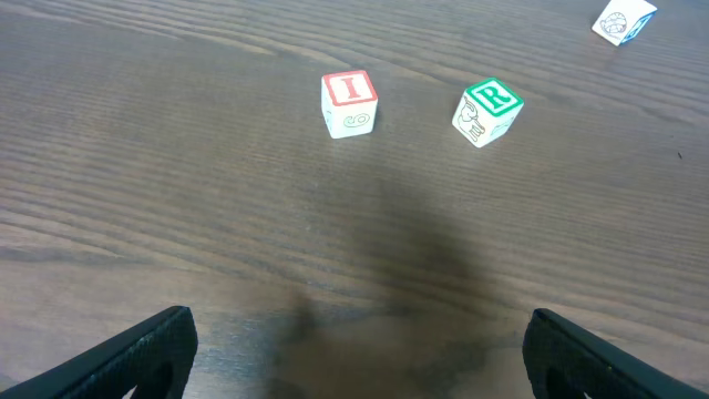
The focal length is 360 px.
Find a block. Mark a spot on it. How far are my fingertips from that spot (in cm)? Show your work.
Where the fingertips would meet: at (353, 327), depth: about 9.5 cm
Block: at (350, 99), depth: about 22.3 cm
Forward = object depth - fingertip depth = 22.3 - 9.5 = 12.8 cm
Right of the fingertips: about -0.3 cm
Down from the fingertips: about -9.6 cm
Straight-line distance = sqrt(forward^2 + right^2 + down^2) = sqrt(12.8^2 + (-0.3)^2 + (-9.6)^2) = 16.0 cm
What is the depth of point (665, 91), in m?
0.30
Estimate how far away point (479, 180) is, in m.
0.24
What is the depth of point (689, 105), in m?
0.29
